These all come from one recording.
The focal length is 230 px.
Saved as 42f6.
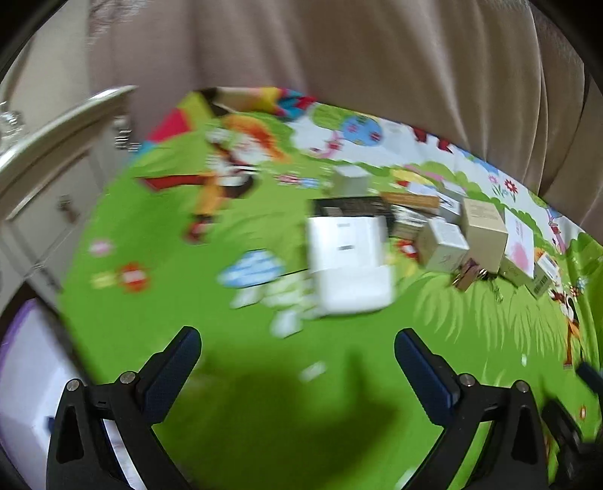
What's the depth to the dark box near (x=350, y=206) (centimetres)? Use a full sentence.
The dark box near (x=350, y=206) lies at roughly 21.7 cm from the camera.
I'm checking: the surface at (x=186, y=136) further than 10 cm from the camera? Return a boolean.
true
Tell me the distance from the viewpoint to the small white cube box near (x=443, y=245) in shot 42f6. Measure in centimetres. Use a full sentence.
The camera sees the small white cube box near (x=443, y=245) in shot 42f6 at a depth of 18.9 cm.
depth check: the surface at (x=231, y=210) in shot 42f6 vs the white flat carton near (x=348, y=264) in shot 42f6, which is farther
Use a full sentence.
Of the pair the surface at (x=231, y=210) in shot 42f6 and the white flat carton near (x=348, y=264) in shot 42f6, the one farther out is the surface at (x=231, y=210) in shot 42f6.
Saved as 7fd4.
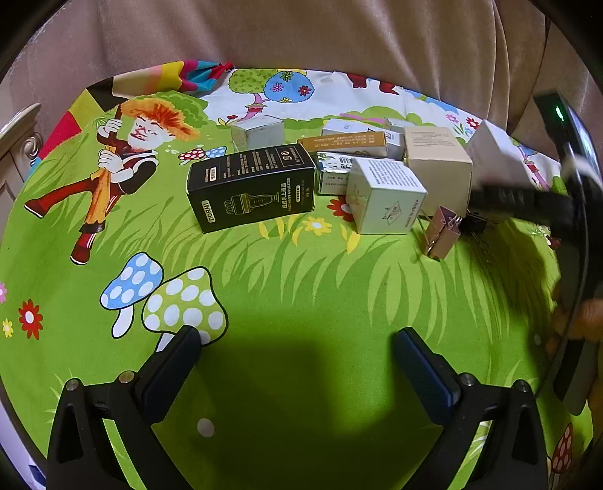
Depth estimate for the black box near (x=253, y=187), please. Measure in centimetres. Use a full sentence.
The black box near (x=253, y=187) appears at a camera distance of 13.9 cm.
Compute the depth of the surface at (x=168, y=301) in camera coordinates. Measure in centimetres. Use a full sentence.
The surface at (x=168, y=301) is at a depth of 12.3 cm.
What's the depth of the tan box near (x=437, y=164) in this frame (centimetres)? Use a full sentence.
The camera's distance to the tan box near (x=437, y=164) comes out to 13.2 cm.
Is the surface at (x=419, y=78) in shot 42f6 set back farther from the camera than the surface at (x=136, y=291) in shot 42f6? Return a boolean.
true
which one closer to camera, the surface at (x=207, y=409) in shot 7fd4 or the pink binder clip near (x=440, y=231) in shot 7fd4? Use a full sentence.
Between the pink binder clip near (x=440, y=231) in shot 7fd4 and the surface at (x=207, y=409) in shot 7fd4, the nearer to the camera turns out to be the surface at (x=207, y=409) in shot 7fd4.
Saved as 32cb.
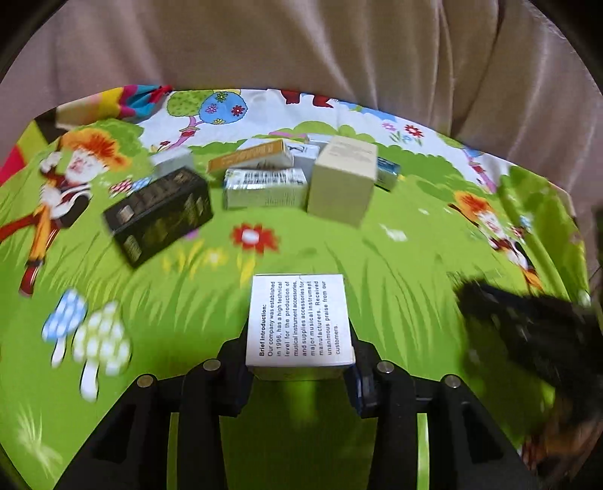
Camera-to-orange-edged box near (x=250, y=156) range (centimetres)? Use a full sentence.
From where the picture was taken, the orange-edged box near (x=250, y=156) is about 19.3 cm away.
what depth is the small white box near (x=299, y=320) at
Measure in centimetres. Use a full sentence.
The depth of the small white box near (x=299, y=320) is 8.8 cm.
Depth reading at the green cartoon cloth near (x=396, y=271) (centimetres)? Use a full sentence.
The green cartoon cloth near (x=396, y=271) lies at roughly 16.8 cm from the camera.
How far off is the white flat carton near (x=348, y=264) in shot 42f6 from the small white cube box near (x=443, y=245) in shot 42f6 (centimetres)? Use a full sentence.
Measured point to point, the small white cube box near (x=443, y=245) in shot 42f6 and the white flat carton near (x=348, y=264) in shot 42f6 are 10.1 cm apart.
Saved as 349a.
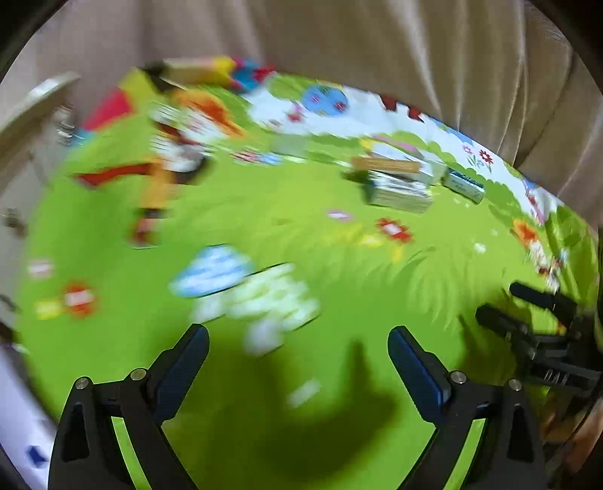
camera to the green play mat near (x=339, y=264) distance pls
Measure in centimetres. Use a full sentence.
The distance from the camera to the green play mat near (x=339, y=264) is 18.3 cm.
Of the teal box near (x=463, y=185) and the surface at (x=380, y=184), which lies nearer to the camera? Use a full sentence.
Weighing the teal box near (x=463, y=185) against the surface at (x=380, y=184) for camera distance, the nearer is the surface at (x=380, y=184).
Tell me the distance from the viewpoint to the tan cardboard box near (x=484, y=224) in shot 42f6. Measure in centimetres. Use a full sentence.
The distance between the lens and the tan cardboard box near (x=484, y=224) in shot 42f6 is 18.4 cm.
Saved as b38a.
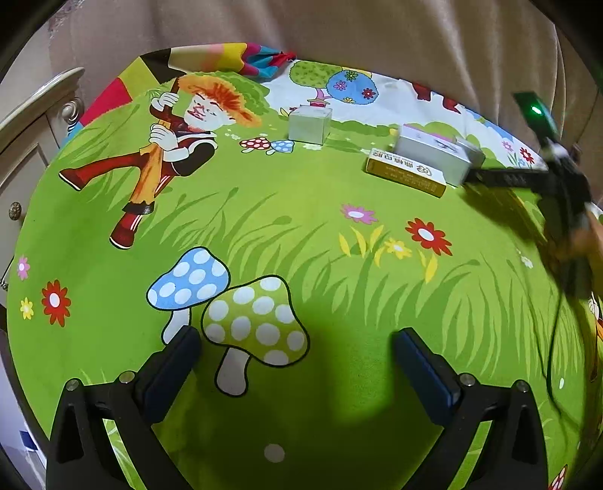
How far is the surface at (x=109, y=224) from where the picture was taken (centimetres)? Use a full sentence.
The surface at (x=109, y=224) is at a depth of 14.4 cm.
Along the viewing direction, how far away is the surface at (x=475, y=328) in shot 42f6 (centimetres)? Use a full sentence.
Along the camera's viewing axis, the surface at (x=475, y=328) in shot 42f6 is 16.7 cm out.
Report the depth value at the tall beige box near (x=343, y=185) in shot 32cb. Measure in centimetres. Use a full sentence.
The tall beige box near (x=343, y=185) in shot 32cb sits 17.3 cm from the camera.
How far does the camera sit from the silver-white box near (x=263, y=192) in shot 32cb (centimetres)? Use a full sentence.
From the look of it, the silver-white box near (x=263, y=192) in shot 32cb is 19.1 cm from the camera.
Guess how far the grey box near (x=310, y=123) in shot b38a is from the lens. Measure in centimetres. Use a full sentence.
In camera coordinates, the grey box near (x=310, y=123) in shot b38a has a depth of 21.7 cm.
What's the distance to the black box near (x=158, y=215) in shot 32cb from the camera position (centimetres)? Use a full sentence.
The camera is separated from the black box near (x=158, y=215) in shot 32cb by 13.7 cm.
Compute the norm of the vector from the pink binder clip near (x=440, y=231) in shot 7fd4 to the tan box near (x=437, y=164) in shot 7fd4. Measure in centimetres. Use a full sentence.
Measured point to point, the pink binder clip near (x=440, y=231) in shot 7fd4 and the tan box near (x=437, y=164) in shot 7fd4 are 4.9 cm apart.
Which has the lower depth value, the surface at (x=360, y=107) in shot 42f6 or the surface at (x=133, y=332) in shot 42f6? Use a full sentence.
Of the two, the surface at (x=360, y=107) in shot 42f6 and the surface at (x=133, y=332) in shot 42f6, the one nearest the camera is the surface at (x=133, y=332) in shot 42f6.
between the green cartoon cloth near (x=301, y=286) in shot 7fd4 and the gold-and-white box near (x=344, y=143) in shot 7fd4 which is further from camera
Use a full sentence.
Ranking the green cartoon cloth near (x=301, y=286) in shot 7fd4 and the gold-and-white box near (x=344, y=143) in shot 7fd4 by depth, the farther comes out as the gold-and-white box.
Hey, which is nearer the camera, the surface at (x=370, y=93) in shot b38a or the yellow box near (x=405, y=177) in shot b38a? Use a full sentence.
The nearer to the camera, of the surface at (x=370, y=93) in shot b38a and the yellow box near (x=405, y=177) in shot b38a, is the yellow box near (x=405, y=177) in shot b38a.
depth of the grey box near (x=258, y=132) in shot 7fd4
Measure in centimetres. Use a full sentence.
The camera is separated from the grey box near (x=258, y=132) in shot 7fd4 by 17.7 cm.
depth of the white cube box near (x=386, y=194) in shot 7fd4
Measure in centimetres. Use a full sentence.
The camera's distance to the white cube box near (x=386, y=194) in shot 7fd4 comes out to 12.9 cm.
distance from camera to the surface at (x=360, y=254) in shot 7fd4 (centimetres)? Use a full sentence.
The surface at (x=360, y=254) in shot 7fd4 sits 14.6 cm from the camera.
